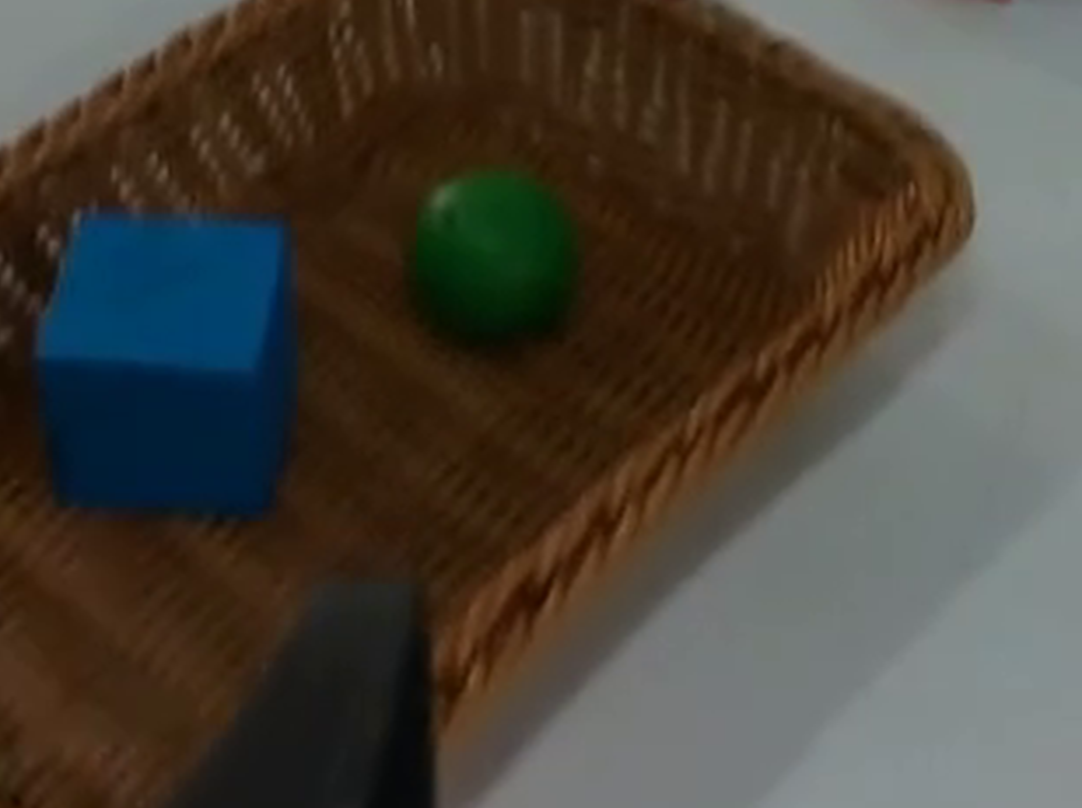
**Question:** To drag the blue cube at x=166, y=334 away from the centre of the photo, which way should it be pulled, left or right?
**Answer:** left

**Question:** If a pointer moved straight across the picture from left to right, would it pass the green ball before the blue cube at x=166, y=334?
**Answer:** no

